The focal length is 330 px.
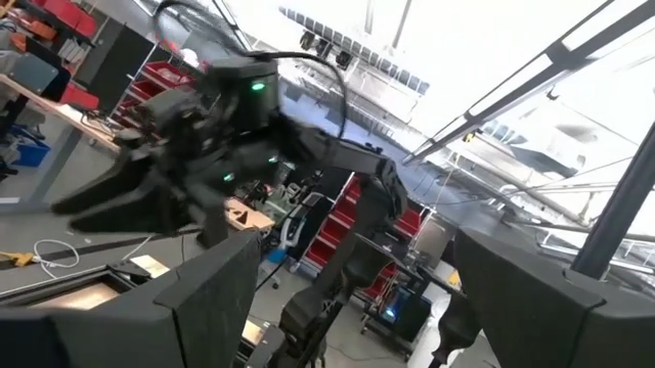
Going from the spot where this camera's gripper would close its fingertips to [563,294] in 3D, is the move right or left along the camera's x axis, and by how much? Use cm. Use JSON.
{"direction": "right", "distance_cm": 3.5}

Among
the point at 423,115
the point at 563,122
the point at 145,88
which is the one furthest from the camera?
the point at 145,88

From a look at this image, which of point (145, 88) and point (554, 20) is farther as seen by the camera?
point (145, 88)

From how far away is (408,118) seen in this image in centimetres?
432.0

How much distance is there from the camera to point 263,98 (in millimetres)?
340

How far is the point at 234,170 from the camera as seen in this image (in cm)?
33.9

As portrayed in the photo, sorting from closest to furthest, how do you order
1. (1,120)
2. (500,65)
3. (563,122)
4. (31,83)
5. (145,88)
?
(31,83)
(1,120)
(500,65)
(563,122)
(145,88)

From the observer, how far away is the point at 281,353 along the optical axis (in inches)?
24.43

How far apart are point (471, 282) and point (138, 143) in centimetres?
32.8

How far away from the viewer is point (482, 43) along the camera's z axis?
2829mm

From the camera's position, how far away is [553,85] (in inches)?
80.56

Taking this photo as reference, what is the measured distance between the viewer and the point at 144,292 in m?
0.063

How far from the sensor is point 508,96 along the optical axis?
7.584 ft

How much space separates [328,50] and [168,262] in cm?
318.9

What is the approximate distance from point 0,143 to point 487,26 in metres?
3.742

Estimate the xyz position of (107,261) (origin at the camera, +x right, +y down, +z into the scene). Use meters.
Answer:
(-1.517, 0.507, 2.238)

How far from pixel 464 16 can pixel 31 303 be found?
3.182 m

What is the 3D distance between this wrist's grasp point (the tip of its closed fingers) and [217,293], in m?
0.050

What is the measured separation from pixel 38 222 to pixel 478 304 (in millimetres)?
2922

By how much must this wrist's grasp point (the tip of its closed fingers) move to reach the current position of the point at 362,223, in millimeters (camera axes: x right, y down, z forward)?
(48, 46, 485)

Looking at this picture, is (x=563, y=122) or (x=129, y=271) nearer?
(x=129, y=271)

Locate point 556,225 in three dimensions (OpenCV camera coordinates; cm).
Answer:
(289.8, 49.4, 420.8)

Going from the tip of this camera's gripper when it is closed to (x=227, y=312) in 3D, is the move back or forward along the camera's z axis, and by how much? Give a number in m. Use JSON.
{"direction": "back", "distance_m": 0.030}

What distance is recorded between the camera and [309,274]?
4.428m

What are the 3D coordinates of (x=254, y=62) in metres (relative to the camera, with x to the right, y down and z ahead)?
(-0.076, -0.124, 0.329)

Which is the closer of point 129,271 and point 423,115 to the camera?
point 129,271

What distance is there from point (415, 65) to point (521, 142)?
1419 millimetres
